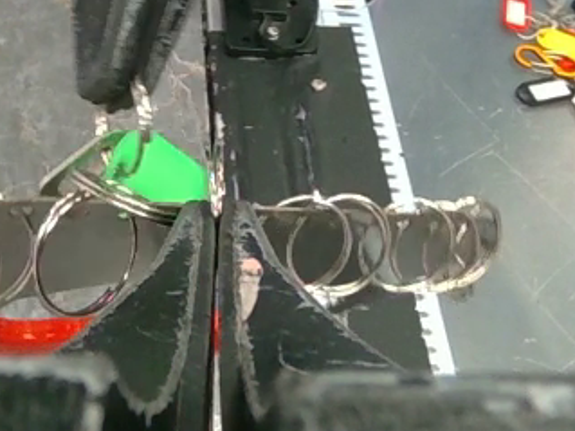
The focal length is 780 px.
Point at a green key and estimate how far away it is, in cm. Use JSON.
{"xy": [168, 179], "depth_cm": 16.1}
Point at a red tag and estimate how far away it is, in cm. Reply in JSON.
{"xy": [514, 6], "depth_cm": 63.9}
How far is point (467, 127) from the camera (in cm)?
55.9
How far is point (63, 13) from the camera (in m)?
0.584
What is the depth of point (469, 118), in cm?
56.5
